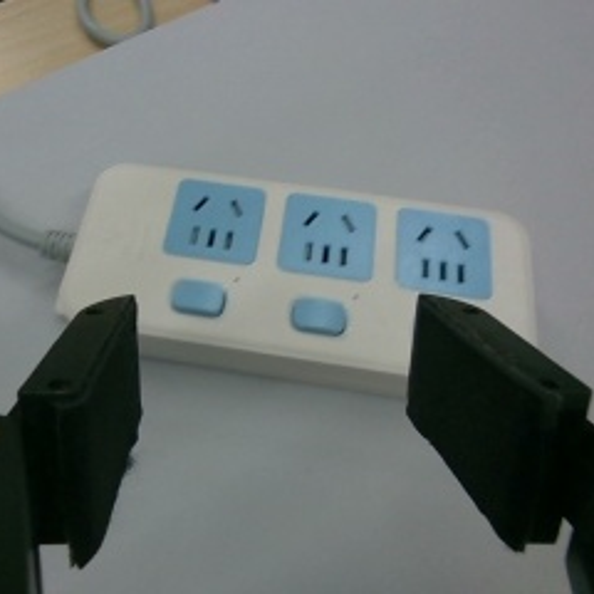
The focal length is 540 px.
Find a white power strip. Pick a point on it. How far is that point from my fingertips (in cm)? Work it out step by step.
Where the fingertips would meet: pixel (278, 333), depth ≈ 11.4 cm
White power strip: pixel (273, 271), depth ≈ 19.3 cm
Forward = object depth - fingertip depth = 19.3 - 11.4 = 7.9 cm
Right of the fingertips ≈ 0.5 cm
Down from the fingertips ≈ -1.7 cm
Distance = √(forward² + right² + down²) = √(7.9² + 0.5² + (-1.7)²) = 8.1 cm
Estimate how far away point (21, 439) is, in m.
0.071
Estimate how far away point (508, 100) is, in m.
0.272
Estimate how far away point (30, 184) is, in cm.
24.8
